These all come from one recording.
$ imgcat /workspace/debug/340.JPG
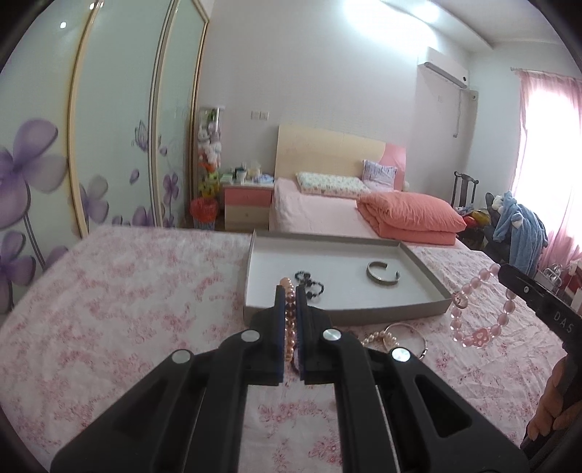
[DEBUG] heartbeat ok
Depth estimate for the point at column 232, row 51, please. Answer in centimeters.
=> 163.1 centimetres
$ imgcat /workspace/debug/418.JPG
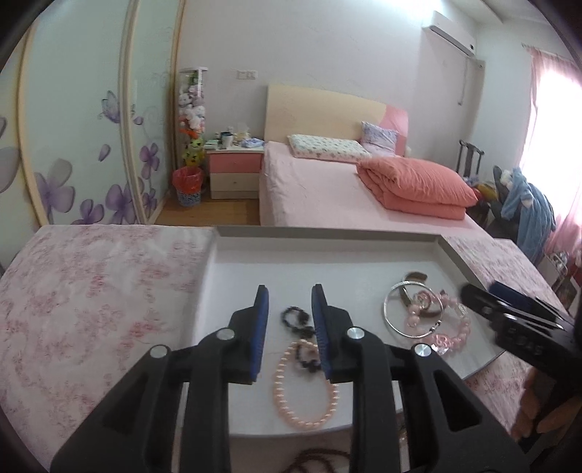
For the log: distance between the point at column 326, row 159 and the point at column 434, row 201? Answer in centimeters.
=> 89.1 centimetres
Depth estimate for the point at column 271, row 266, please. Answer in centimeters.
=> 24.7 centimetres
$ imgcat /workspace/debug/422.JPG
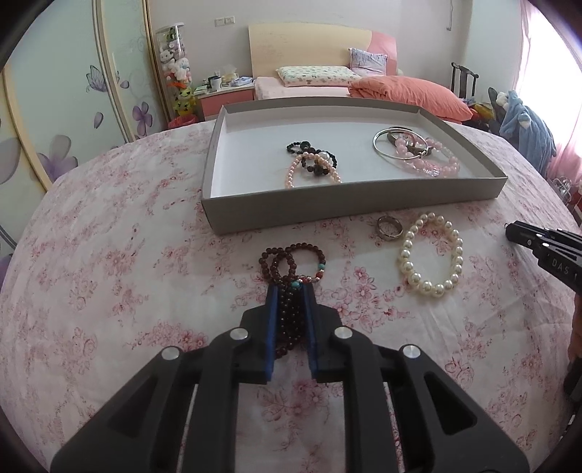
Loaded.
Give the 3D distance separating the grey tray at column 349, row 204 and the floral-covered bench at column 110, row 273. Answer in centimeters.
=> 19.6 centimetres
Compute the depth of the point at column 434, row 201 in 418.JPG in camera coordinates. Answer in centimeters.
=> 105.3 centimetres
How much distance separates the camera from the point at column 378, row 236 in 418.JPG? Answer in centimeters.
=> 28.0 centimetres
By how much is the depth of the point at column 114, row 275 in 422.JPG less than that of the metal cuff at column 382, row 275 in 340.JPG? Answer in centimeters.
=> 25.6 centimetres
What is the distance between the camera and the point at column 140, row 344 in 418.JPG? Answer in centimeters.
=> 14.6 centimetres
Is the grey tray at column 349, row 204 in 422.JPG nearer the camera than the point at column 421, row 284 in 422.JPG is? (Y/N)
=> N
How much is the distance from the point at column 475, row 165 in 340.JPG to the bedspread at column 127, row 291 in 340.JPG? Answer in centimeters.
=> 351.1 centimetres
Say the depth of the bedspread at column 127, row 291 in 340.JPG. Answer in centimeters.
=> 26.6 centimetres
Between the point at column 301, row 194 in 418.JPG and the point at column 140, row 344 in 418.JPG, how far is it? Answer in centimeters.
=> 105.3 centimetres
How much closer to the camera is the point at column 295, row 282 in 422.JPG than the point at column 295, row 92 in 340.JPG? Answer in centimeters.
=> 179.5 centimetres
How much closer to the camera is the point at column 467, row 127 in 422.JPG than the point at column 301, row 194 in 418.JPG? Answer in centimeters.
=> 78.0 centimetres
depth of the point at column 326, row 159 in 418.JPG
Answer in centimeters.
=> 164.8 centimetres
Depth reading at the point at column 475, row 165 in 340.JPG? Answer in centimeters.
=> 213.8 centimetres
